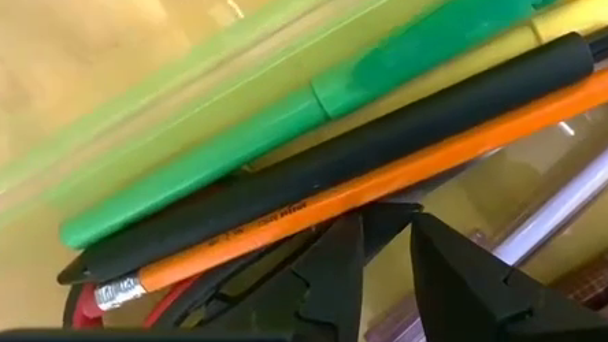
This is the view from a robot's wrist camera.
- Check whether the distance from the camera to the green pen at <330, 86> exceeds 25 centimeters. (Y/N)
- N.
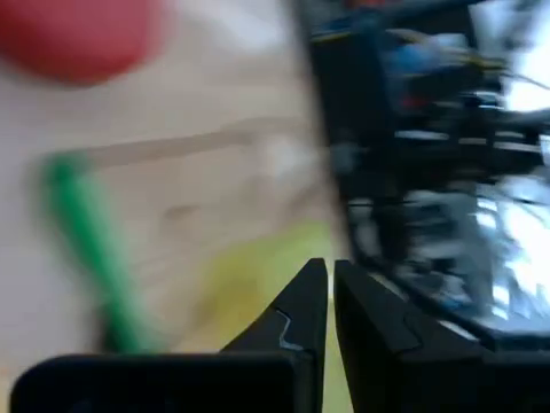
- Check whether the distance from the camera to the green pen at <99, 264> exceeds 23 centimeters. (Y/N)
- N.
